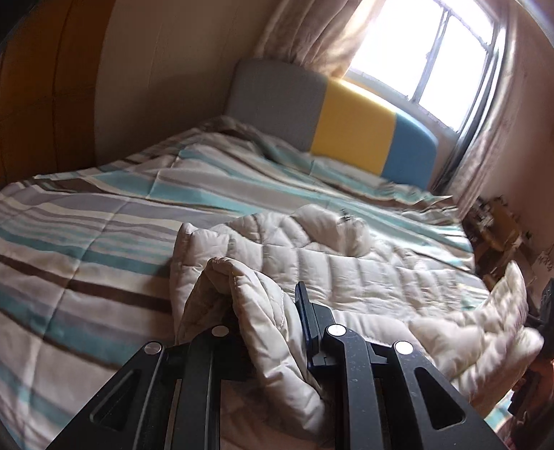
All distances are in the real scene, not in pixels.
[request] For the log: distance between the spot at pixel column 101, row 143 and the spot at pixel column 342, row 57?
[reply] 1.58 meters
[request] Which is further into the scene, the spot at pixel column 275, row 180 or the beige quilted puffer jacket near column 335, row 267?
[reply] The spot at pixel column 275, row 180
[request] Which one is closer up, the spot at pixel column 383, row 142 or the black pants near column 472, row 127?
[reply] Not visible
